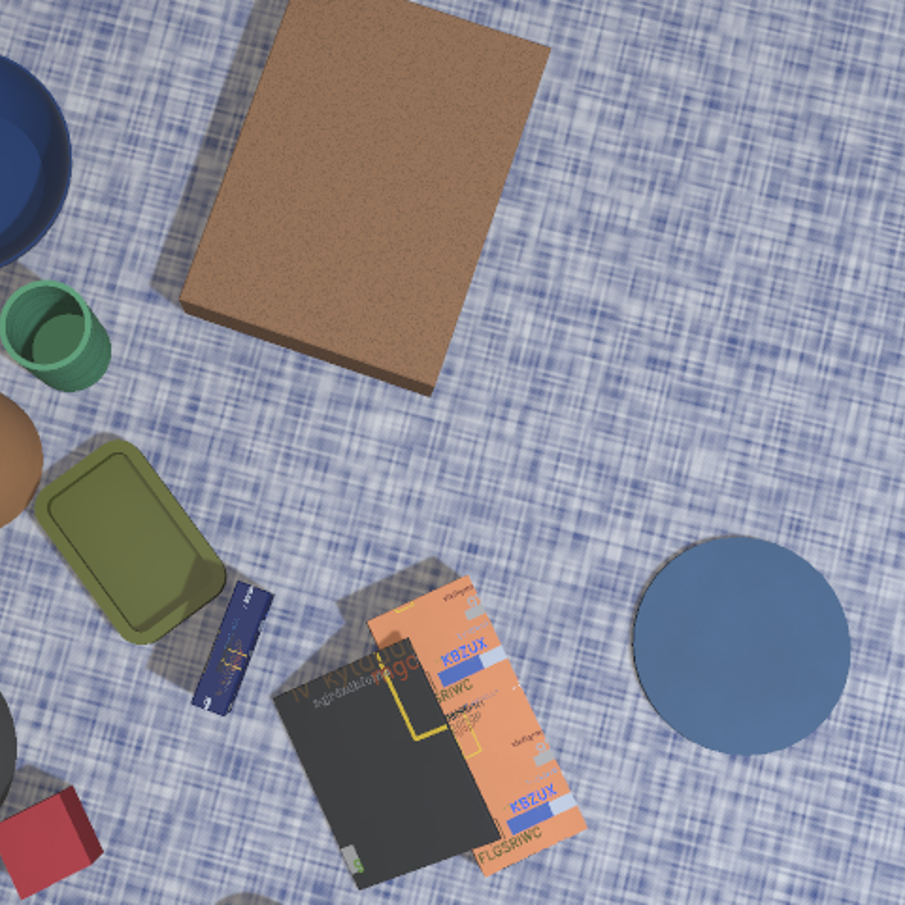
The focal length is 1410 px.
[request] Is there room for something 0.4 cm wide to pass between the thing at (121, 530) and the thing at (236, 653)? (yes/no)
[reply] Yes
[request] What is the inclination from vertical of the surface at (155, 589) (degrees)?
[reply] Roughly 90°
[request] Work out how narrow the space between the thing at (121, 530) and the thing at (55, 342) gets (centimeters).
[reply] Roughly 3.1 cm
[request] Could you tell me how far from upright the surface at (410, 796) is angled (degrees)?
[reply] Roughly 62°
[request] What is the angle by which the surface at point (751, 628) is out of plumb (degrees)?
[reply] Roughly 90°
